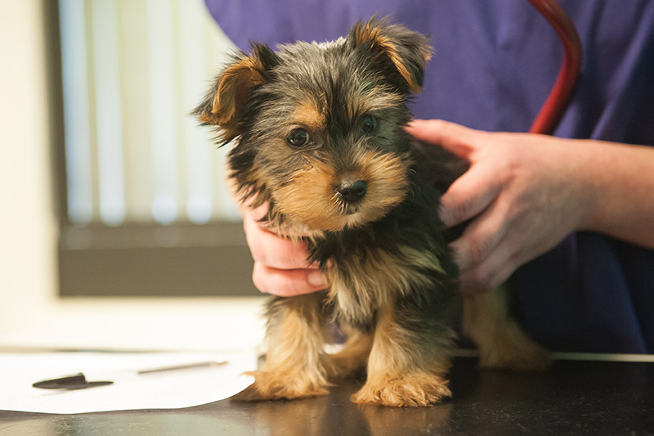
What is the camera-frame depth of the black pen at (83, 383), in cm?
77.2
